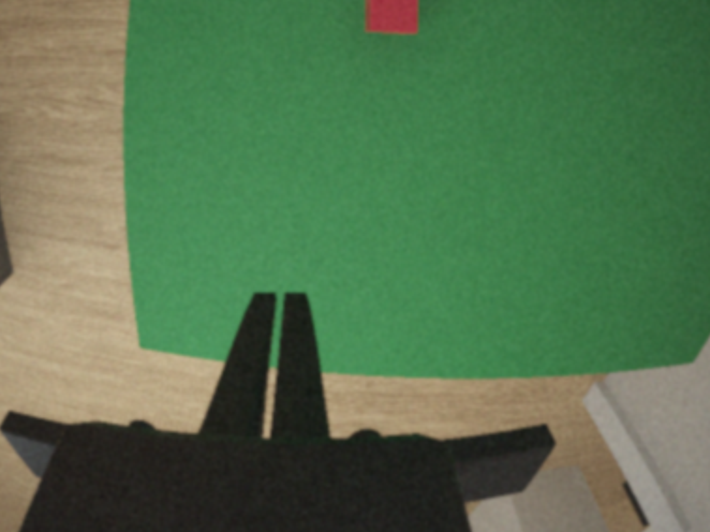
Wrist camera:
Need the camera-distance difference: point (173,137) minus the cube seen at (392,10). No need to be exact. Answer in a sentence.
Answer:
Point (173,137) is more remote from the camera than the cube seen at (392,10) by 7cm.
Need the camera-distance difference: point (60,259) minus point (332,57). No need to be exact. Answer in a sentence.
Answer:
Point (60,259) is more remote from the camera than point (332,57) by 73cm.
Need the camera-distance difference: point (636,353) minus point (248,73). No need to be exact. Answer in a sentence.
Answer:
Point (636,353) is more remote from the camera than point (248,73) by 25cm.
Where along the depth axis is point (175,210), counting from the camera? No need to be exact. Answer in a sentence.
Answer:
In camera coordinates, point (175,210) has a depth of 37cm.
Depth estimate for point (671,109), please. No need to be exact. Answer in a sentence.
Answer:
The image puts point (671,109) at a depth of 36cm.
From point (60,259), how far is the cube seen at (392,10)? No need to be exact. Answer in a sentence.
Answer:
From point (60,259) to the cube seen at (392,10) it is 122cm.
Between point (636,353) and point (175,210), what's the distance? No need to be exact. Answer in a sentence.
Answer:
The Euclidean distance from point (636,353) to point (175,210) measures 68cm.
